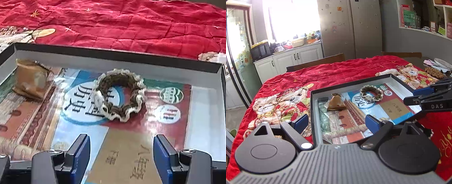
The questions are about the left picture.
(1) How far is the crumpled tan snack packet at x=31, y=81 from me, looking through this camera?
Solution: 12.2 inches
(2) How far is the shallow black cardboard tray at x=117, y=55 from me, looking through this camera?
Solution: 13.4 inches
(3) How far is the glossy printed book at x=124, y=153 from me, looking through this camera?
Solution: 9.7 inches
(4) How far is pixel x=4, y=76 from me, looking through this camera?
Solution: 14.1 inches
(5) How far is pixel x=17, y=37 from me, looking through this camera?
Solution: 18.7 inches
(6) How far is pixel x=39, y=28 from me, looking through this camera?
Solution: 20.2 inches
